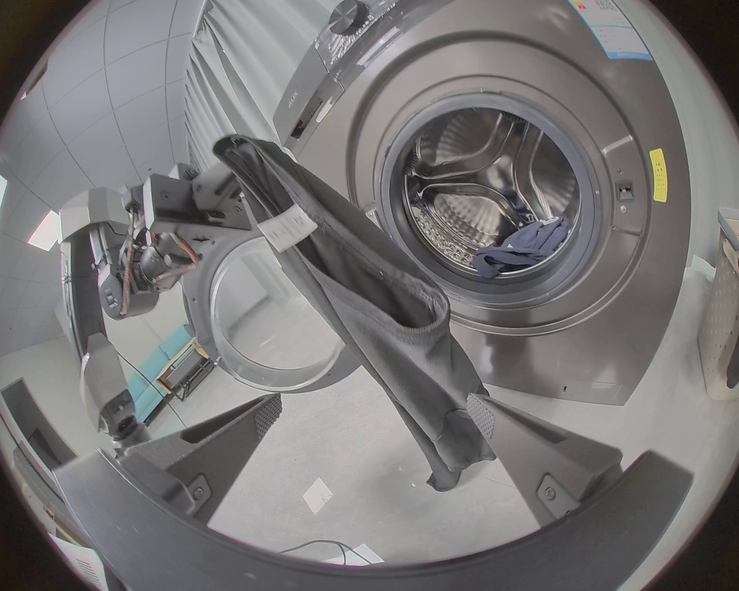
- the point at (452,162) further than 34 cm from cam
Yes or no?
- Yes
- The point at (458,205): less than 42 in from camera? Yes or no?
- Yes
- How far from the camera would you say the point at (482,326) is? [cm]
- About 36.4 cm
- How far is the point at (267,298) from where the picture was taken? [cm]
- About 36.9 cm
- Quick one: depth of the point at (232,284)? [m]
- About 0.342 m
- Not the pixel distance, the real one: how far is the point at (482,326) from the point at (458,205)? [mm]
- About 371 mm
